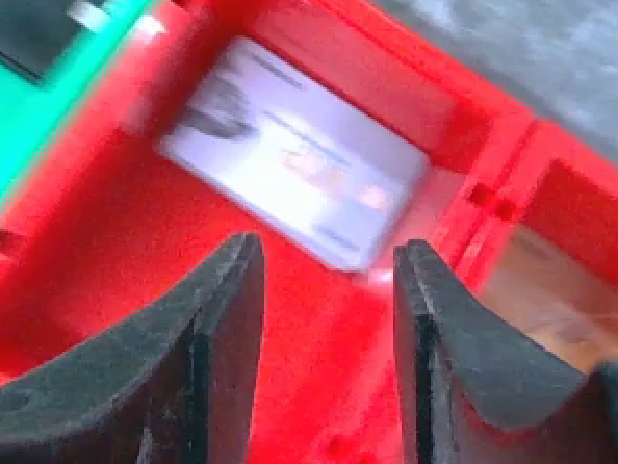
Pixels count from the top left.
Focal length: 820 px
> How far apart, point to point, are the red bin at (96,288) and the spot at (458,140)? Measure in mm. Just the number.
143
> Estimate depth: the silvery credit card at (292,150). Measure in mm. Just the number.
315
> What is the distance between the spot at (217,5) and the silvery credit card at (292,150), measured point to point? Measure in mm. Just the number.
69
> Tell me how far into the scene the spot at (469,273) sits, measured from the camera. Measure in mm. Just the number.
251
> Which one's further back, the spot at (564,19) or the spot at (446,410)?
spot at (564,19)
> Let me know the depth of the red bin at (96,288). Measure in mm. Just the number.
307
